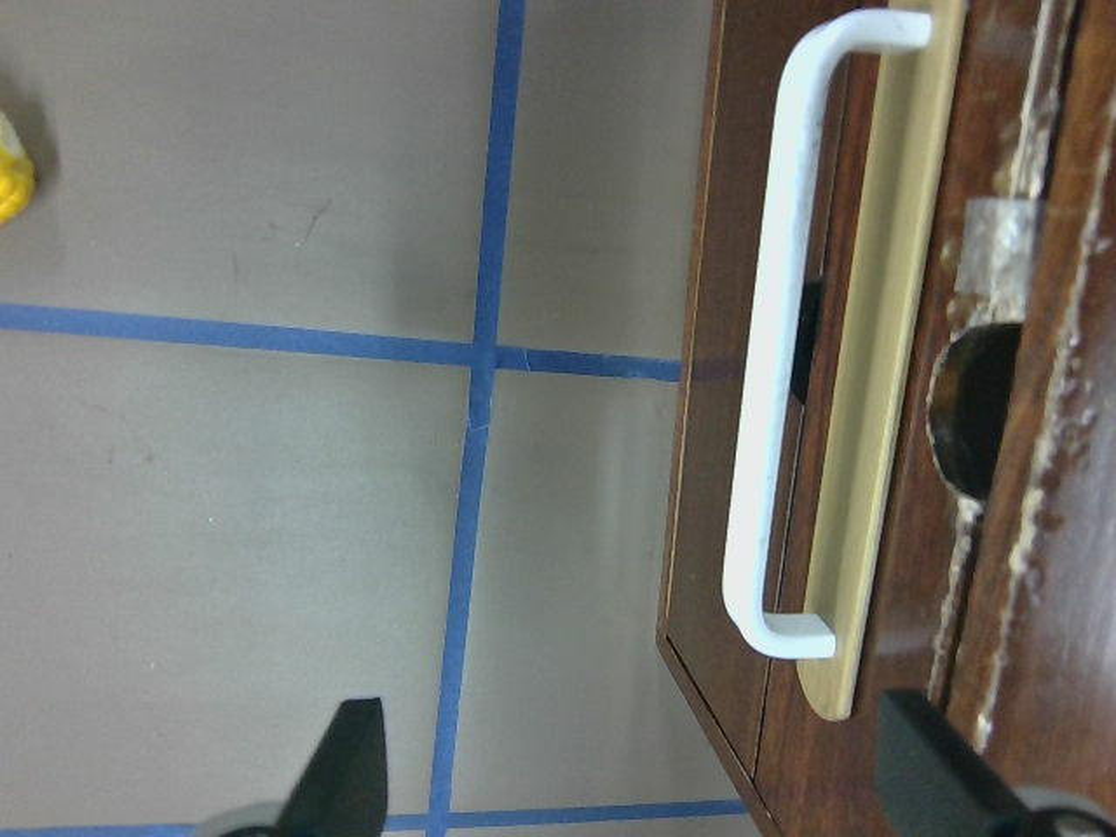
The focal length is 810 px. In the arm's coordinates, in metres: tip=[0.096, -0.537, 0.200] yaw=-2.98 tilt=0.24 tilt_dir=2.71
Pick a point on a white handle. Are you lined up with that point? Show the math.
White handle: pixel (877, 30)
Going straight down, the gripper lands at: (498, 441)
Offset right in the image ≈ 0.074 m
Offset up in the image ≈ 0.135 m
Image right, in the arm's axes = (cos(yaw), sin(yaw)) = (cos(-2.98), sin(-2.98)) = (-0.987, -0.161)
Image up, in the arm's axes = (-sin(yaw), cos(yaw)) = (0.161, -0.987)
Move = offset right × image right + offset up × image up = 0.074 × (-0.987, -0.161) + 0.135 × (0.161, -0.987) = (-0.051, -0.145) m
Goal = tip + move = (0.096, -0.537) + (-0.051, -0.145) = (0.045, -0.682) m
Length of the move = √((-0.051)² + (-0.145)²) = 0.154 m
Lined up (within 0.02 m)? 0.154 ≥ 0.02, so no
